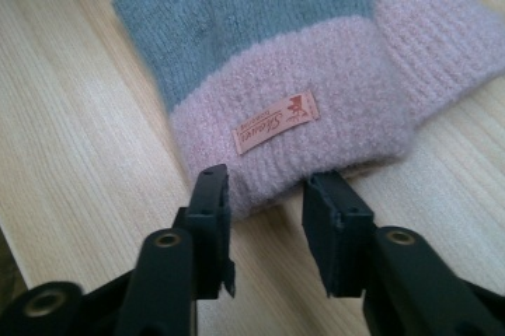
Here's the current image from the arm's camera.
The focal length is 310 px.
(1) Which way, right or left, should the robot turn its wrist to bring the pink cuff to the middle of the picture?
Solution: right
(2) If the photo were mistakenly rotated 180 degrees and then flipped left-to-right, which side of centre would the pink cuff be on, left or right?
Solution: right
